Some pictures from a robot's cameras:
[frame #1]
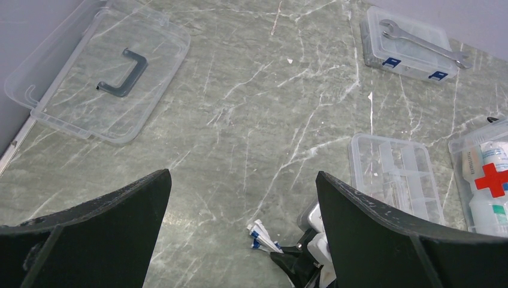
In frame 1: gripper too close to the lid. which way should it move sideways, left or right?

right

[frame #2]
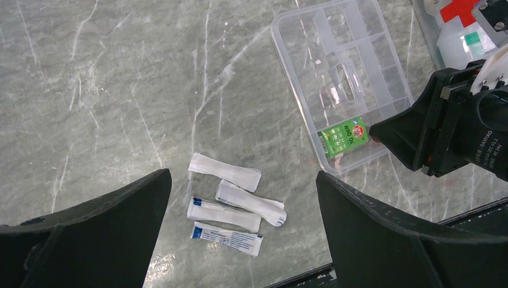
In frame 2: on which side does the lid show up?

right

